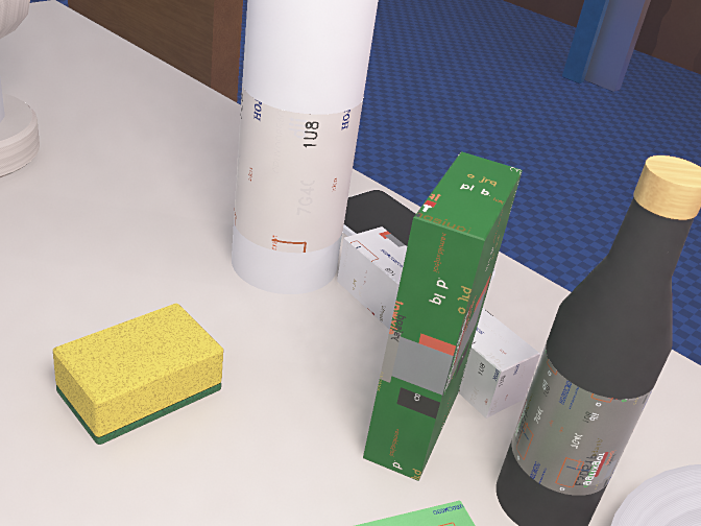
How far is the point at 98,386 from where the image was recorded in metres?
0.48

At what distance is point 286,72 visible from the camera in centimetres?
53.5

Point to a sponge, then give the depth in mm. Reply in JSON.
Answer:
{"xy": [137, 372], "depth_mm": 491}

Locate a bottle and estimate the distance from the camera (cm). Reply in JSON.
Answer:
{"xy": [602, 357], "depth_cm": 40.1}

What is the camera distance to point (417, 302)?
0.43m

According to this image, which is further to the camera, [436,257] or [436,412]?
[436,412]

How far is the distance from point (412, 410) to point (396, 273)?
0.15 meters

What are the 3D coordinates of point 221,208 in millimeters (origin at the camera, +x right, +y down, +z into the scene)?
(-117, -50, 730)

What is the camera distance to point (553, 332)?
42.9 centimetres

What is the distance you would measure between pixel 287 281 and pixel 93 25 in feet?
2.00

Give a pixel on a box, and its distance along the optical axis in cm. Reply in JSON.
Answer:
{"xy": [438, 309], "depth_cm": 42.9}

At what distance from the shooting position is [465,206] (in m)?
0.42

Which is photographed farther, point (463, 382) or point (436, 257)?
point (463, 382)

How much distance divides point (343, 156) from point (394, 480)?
0.23m

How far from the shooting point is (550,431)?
439 millimetres

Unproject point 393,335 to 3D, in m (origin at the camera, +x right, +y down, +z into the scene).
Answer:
(0.024, 0.040, 0.449)

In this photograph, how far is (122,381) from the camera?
48.3cm

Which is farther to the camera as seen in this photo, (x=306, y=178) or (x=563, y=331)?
(x=306, y=178)

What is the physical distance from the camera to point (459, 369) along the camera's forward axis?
51.3 cm

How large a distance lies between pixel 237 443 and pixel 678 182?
300mm
